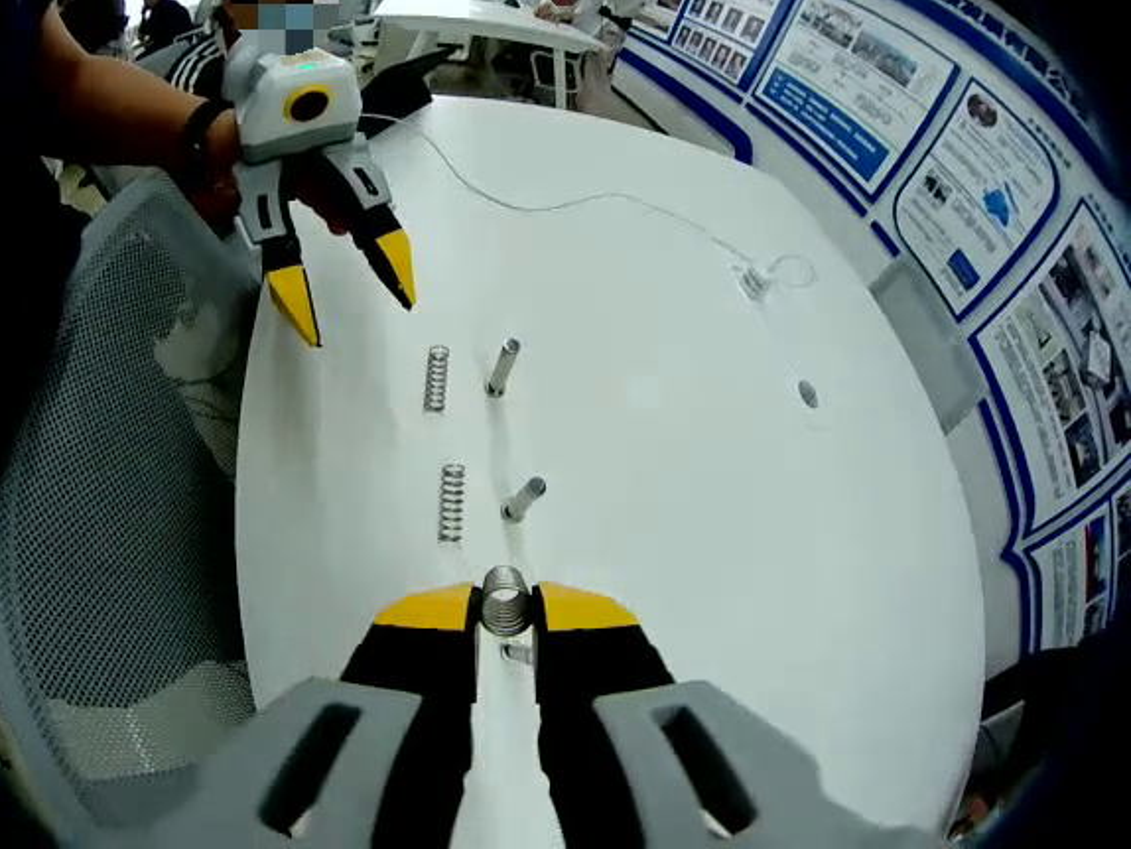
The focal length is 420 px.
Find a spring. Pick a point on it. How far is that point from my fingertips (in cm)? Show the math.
Where the fingertips would meet: at (519, 579), depth ≈ 12.5 cm
Spring: at (454, 473), depth ≈ 28.0 cm
Forward = object depth - fingertip depth = 28.0 - 12.5 = 15.5 cm
Right of the fingertips ≈ -4.1 cm
Down from the fingertips ≈ -0.4 cm
Straight-line distance = √(forward² + right² + down²) = √(15.5² + (-4.1)² + (-0.4)²) = 16.0 cm
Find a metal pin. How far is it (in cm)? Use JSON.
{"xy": [511, 345], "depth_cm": 27.7}
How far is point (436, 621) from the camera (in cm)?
8.0
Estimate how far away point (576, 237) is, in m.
0.457
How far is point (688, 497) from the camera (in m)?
0.312
